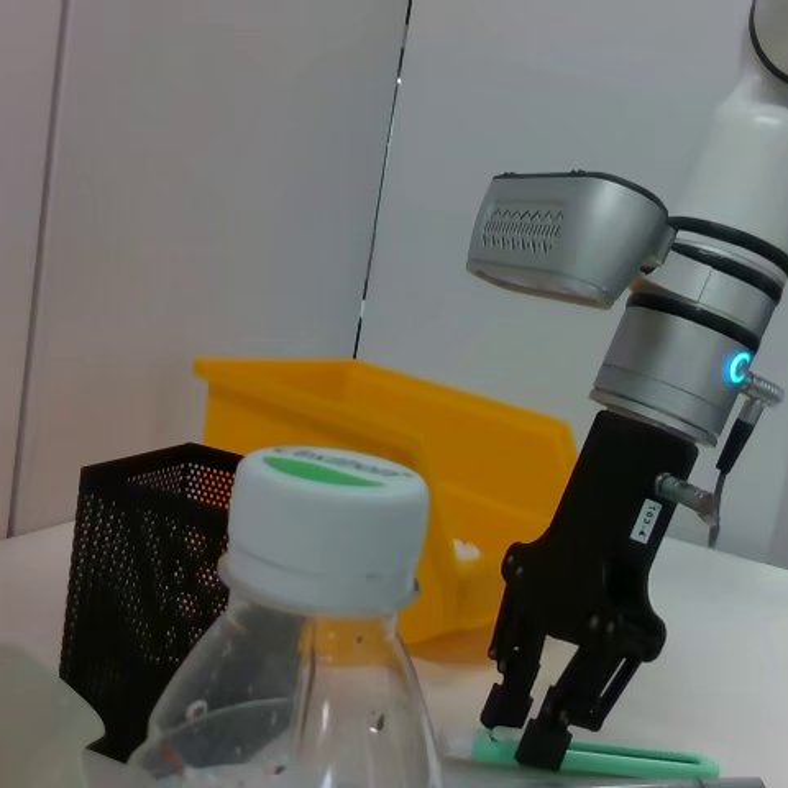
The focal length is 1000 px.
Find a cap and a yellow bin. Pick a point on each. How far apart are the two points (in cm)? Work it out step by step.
Cap: pixel (325, 521), depth ≈ 14.0 cm
Yellow bin: pixel (494, 460), depth ≈ 64.3 cm
Gap across the image ≈ 5.9 cm
Depth gap = 64.3 − 14.0 = 50.3 cm
Straight-line distance = √(gap across the image² + depth gap²) = √(5.9² + 50.3²) = 50.6 cm
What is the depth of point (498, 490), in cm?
64.4
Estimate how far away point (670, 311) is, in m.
0.41
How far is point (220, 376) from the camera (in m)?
0.56
